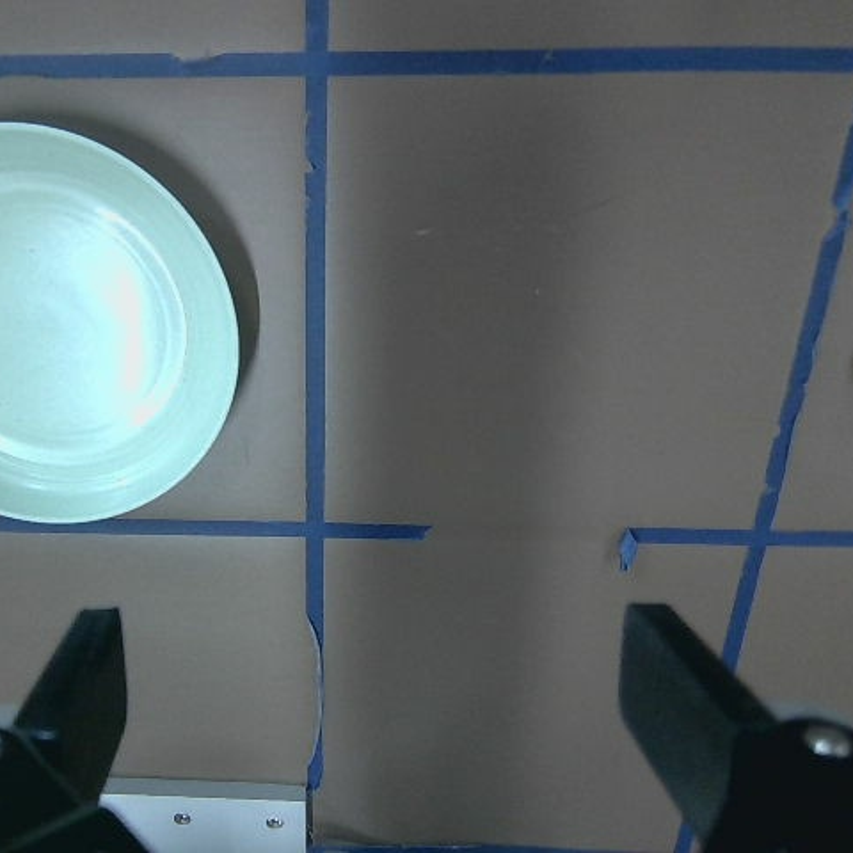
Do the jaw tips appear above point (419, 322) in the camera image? No.
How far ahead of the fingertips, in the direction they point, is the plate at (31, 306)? 26.0 centimeters ahead.
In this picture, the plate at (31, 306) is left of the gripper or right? My answer: left.
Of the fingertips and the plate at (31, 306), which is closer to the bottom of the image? The fingertips are nearer the bottom of the image than the plate at (31, 306).
